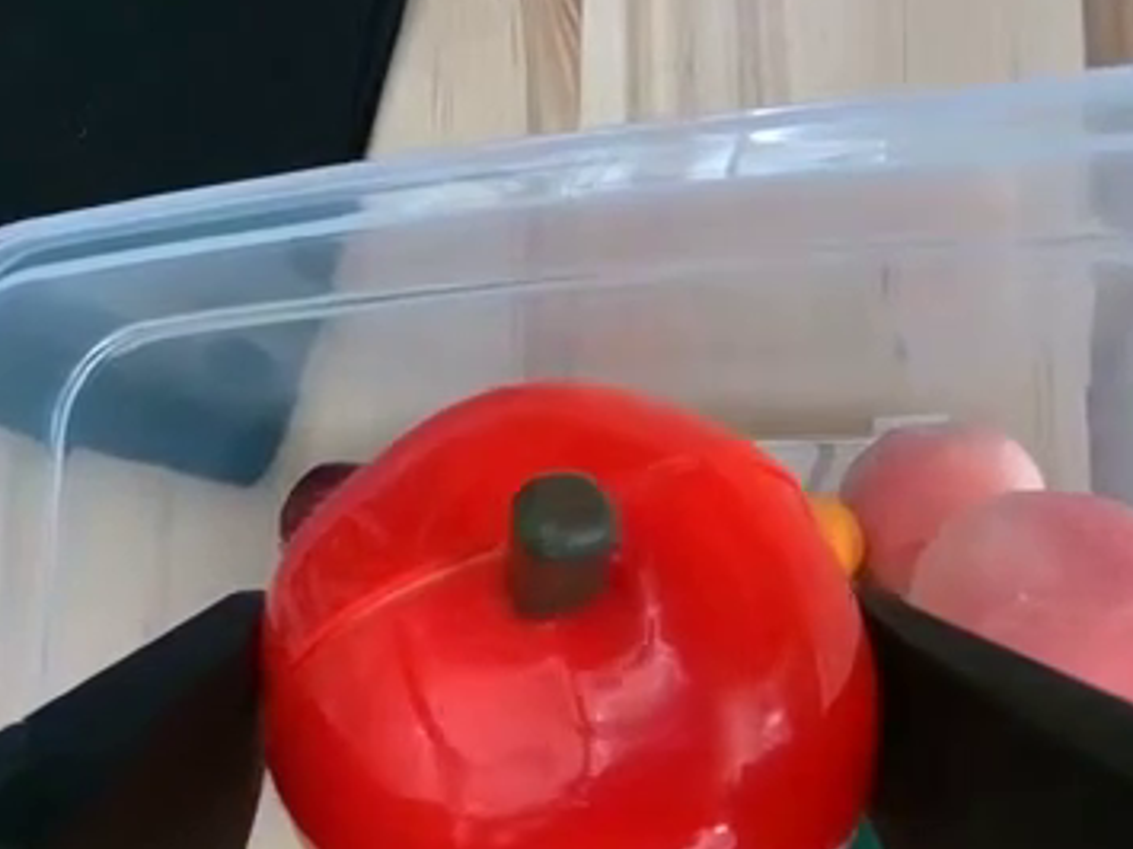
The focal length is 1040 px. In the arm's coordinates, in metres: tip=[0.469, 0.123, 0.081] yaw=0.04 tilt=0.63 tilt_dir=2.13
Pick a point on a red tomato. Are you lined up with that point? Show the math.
Red tomato: pixel (556, 722)
Where the gripper would land if lowered straight down: (561, 633)
Error right in the picture ≈ 0.007 m
Error up in the picture ≈ -0.007 m
Picture right, in the arm's axes = (cos(yaw), sin(yaw)) = (cos(0.04), sin(0.04)) = (0.999, 0.040)
Picture up, in the arm's axes = (-sin(yaw), cos(yaw)) = (-0.040, 0.999)
Move = error right × picture right + error up × picture up = 0.007 × (0.999, 0.040) + (-0.007) × (-0.040, 0.999) = (0.007, -0.007) m
Goal = tip + move = (0.469, 0.123) + (0.007, -0.007) = (0.476, 0.116) m
Length of the move = √(0.007² + (-0.007)²) = 0.010 m
Lined up (within 0.02 m)? 0.010 < 0.02, so yes
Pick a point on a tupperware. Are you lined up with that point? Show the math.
Tupperware: pixel (65, 359)
Where the gripper would land if lowered straight down: (561, 633)
Error right in the picture ≈ -0.078 m
Error up in the picture ≈ 0.040 m
Picture right, in the arm's axes = (cos(yaw), sin(yaw)) = (cos(0.04), sin(0.04)) = (0.999, 0.040)
Picture up, in the arm's axes = (-sin(yaw), cos(yaw)) = (-0.040, 0.999)
Move = error right × picture right + error up × picture up = -0.078 × (0.999, 0.040) + 0.040 × (-0.040, 0.999) = (-0.080, 0.037) m
Goal = tip + move = (0.469, 0.123) + (-0.080, 0.037) = (0.389, 0.160) m
Length of the move = √((-0.080)² + 0.037²) = 0.088 m
Lined up (within 0.02 m)? 0.088 ≥ 0.02, so no
